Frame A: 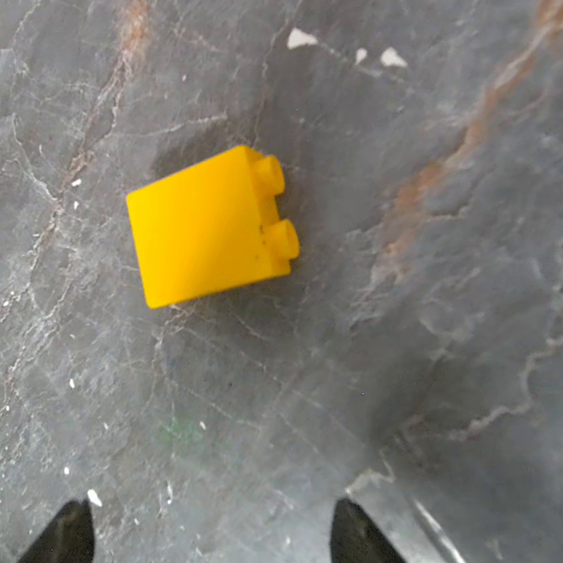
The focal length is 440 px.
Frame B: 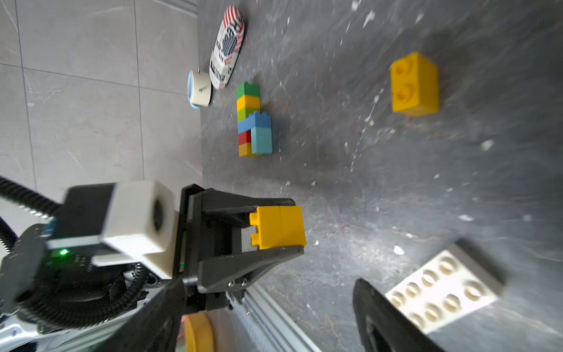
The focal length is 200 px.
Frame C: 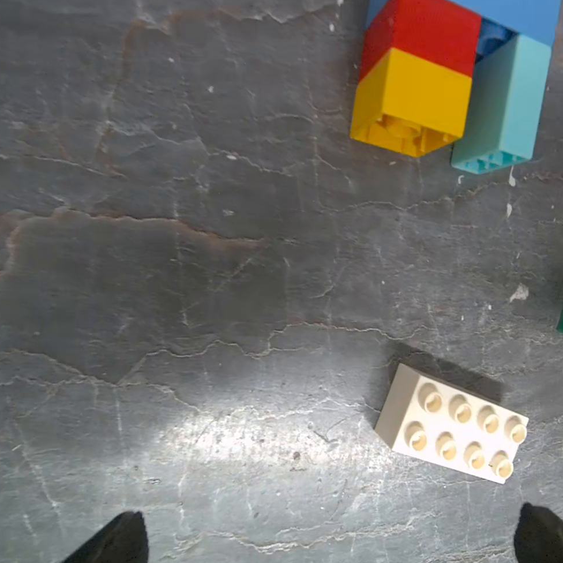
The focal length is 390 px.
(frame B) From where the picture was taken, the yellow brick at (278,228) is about 6 inches away.
